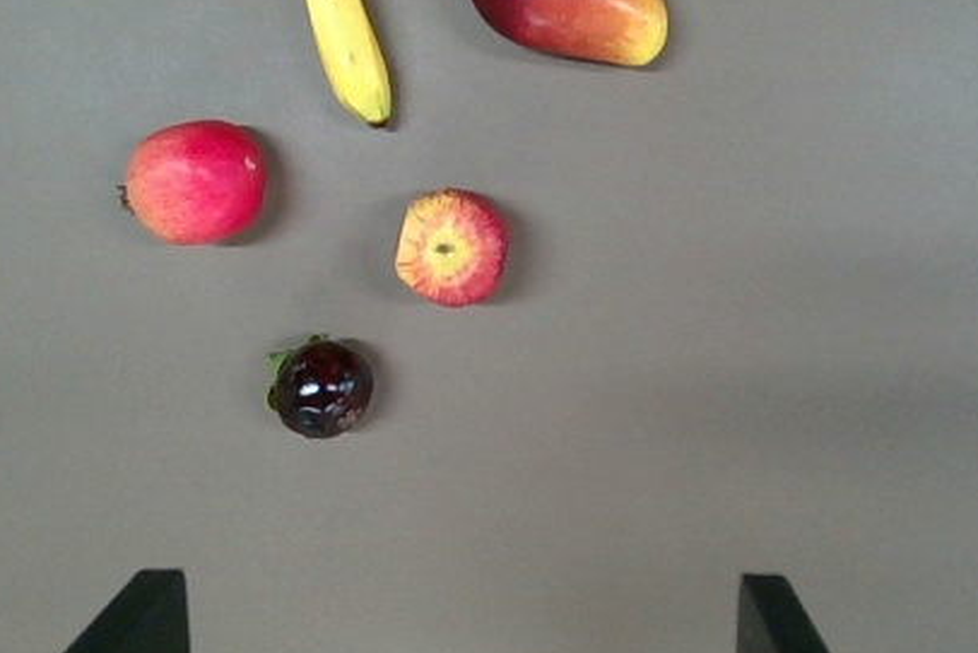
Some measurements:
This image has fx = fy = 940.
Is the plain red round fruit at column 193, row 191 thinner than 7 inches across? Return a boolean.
True
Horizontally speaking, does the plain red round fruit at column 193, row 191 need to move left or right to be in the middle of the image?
right
